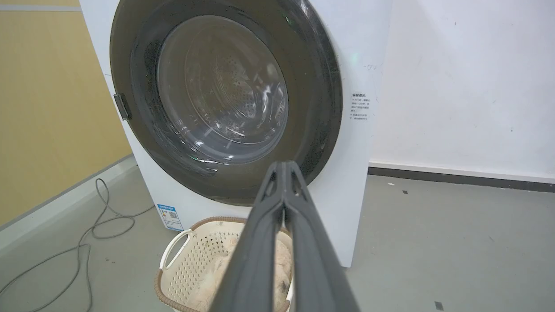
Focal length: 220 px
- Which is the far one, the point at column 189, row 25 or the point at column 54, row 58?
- My answer is the point at column 54, row 58.
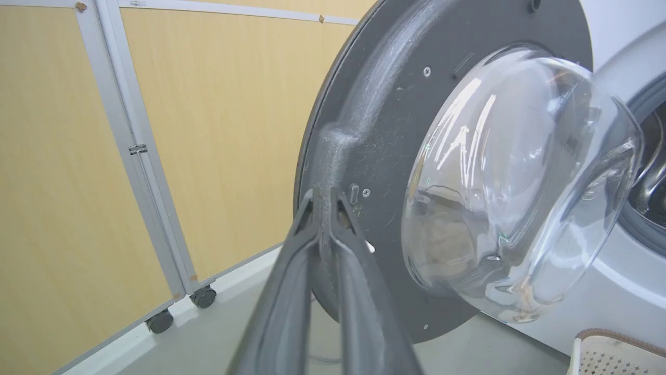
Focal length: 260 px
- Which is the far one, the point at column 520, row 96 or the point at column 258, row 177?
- My answer is the point at column 258, row 177.
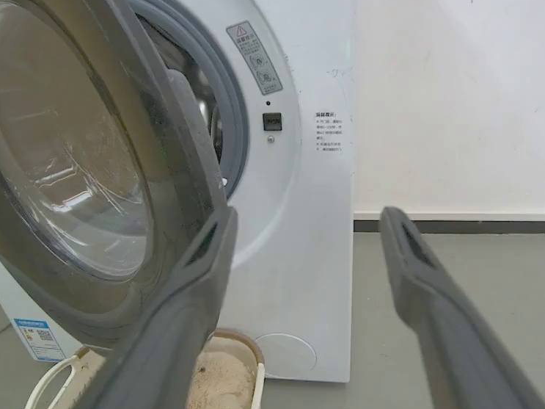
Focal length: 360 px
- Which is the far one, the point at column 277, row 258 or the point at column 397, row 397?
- My answer is the point at column 397, row 397.
